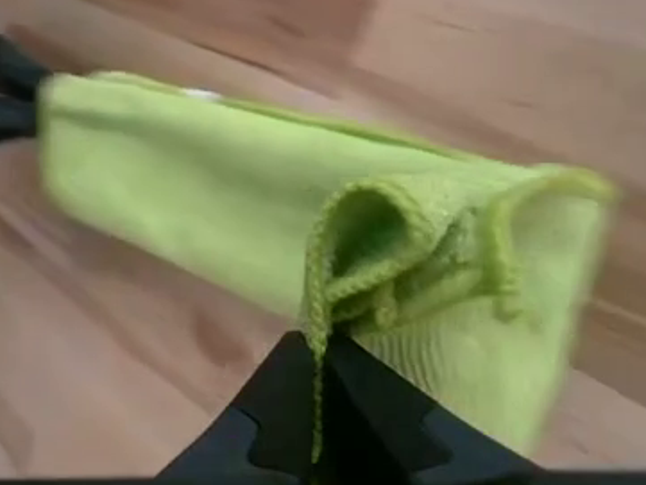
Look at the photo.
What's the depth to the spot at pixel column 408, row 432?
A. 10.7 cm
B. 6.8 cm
B
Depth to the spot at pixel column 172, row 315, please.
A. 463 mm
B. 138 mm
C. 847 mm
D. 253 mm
D
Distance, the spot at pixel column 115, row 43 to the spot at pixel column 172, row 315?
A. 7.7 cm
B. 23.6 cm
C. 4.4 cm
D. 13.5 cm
D
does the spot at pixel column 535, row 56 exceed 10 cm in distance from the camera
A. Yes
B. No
A
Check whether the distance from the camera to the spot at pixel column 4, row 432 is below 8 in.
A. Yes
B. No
B
